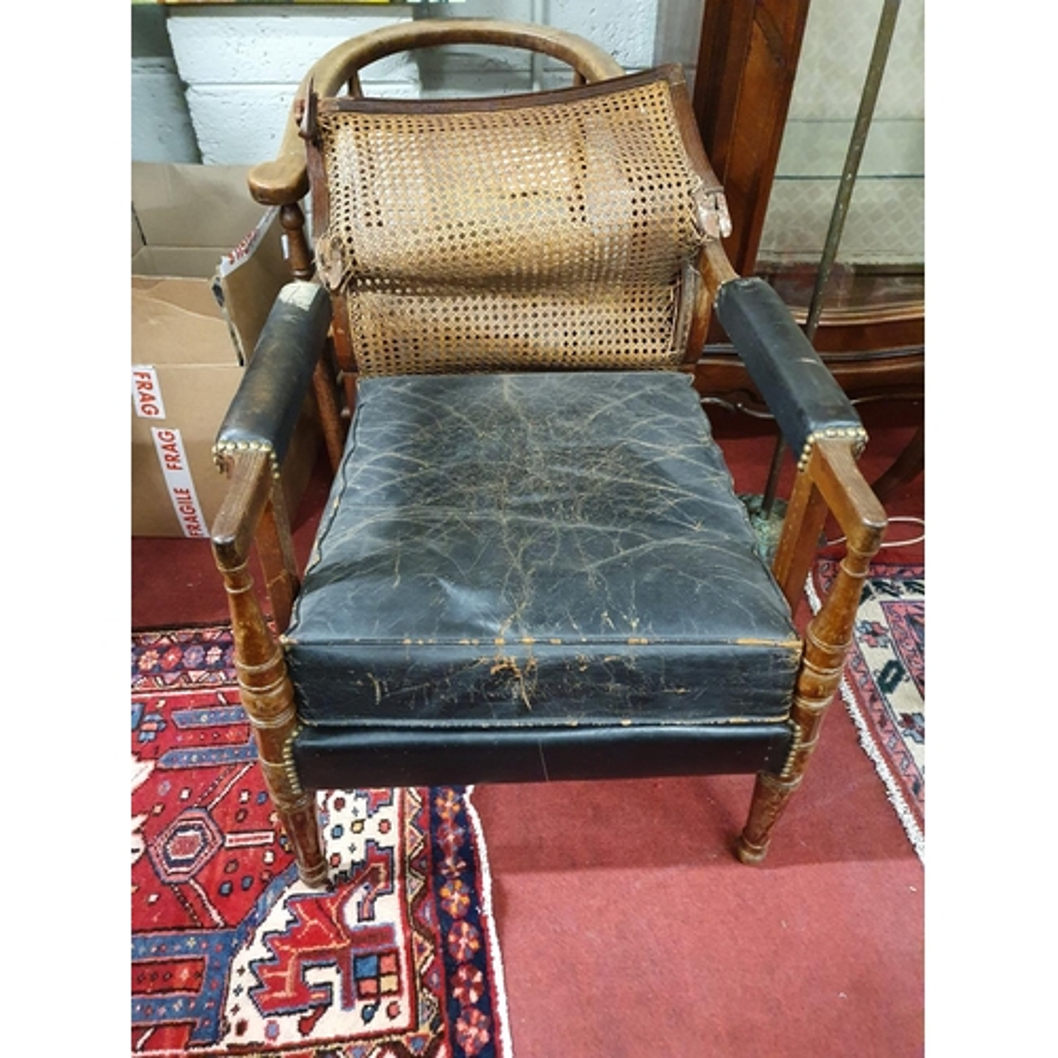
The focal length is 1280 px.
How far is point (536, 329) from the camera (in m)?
1.775
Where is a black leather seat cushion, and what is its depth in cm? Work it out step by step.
Pixel: (538, 563)
Edges: (314, 555), (771, 576)
Size in pixels = sqrt((771 - 314)^2 + (576 - 555)^2) = 457 px
True size ≈ 50.4 cm
Depth = focal length * true size / size in pixels = 1280 * 50.4 / 457 = 141.2 cm
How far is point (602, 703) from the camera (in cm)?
139.3
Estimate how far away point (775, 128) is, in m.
1.812
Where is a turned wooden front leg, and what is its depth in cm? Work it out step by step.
Pixel: (263, 669)
Edges: (238, 462), (309, 885)
Size in pixels = sqrt((309 - 238)^2 + (885 - 462)^2) = 429 px
True size ≈ 44.4 cm
Depth = focal length * true size / size in pixels = 1280 * 44.4 / 429 = 132.5 cm
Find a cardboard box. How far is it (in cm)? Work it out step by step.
Pixel: (195, 337)
Edges: (187, 536), (204, 168)
Size in pixels = sqrt((204 - 187)^2 + (536 - 168)^2) = 368 px
True size ≈ 57.4 cm
Depth = focal length * true size / size in pixels = 1280 * 57.4 / 368 = 199.7 cm
